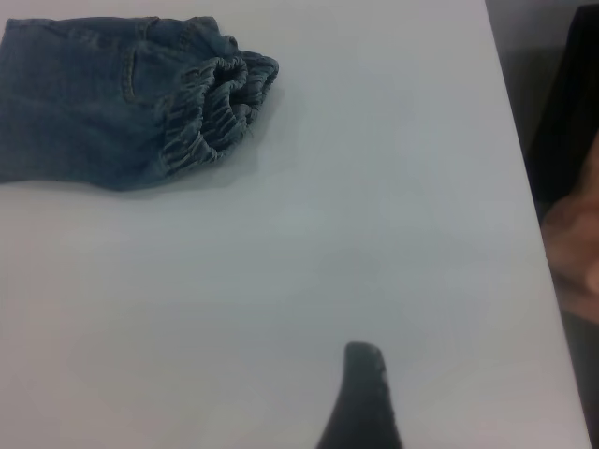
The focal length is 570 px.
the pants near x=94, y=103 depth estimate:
54.0 cm.
